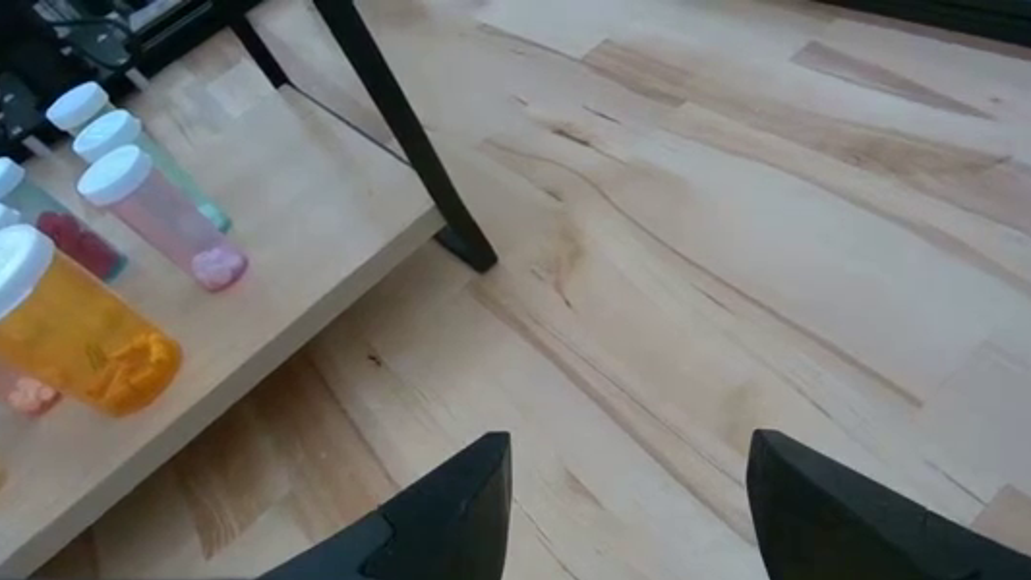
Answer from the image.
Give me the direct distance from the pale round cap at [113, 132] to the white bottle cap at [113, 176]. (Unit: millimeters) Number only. 37
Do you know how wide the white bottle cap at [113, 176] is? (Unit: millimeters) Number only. 26
